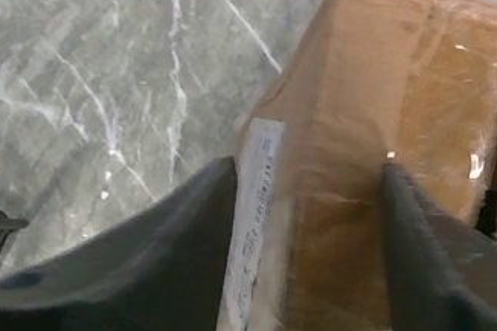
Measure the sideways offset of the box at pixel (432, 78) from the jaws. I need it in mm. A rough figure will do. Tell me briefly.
For the box at pixel (432, 78): 32 mm right.

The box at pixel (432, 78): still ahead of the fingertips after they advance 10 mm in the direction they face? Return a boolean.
true

